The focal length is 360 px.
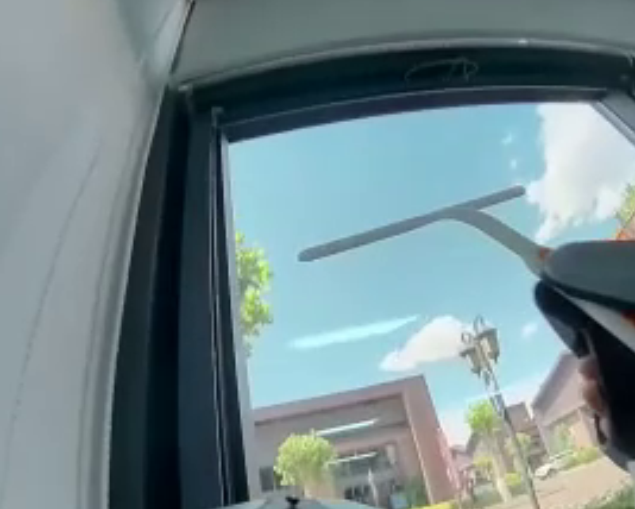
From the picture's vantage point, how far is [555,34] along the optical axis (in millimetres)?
466

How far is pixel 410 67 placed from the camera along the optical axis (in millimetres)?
506

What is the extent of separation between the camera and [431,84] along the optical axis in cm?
51.4

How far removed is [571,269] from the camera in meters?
0.165

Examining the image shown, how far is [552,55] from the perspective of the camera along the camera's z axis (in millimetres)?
533

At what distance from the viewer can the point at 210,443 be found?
0.649ft

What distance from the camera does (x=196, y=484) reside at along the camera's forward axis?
18.0 centimetres

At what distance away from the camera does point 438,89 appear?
1.694 ft
